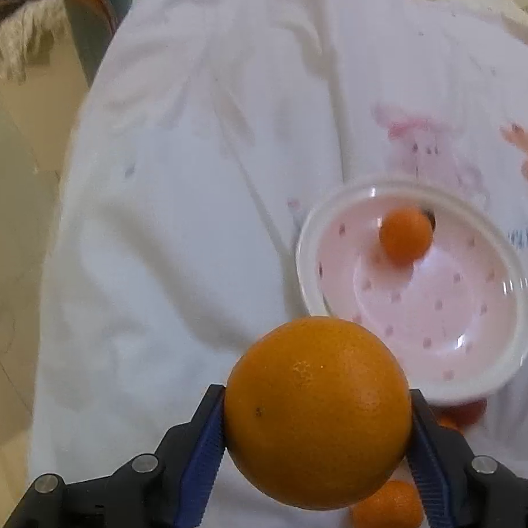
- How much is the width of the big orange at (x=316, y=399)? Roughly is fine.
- ~6 cm
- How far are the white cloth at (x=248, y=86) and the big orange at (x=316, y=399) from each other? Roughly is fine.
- ~35 cm
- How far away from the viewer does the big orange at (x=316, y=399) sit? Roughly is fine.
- ~9 cm
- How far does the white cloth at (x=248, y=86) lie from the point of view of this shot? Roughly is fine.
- ~33 cm
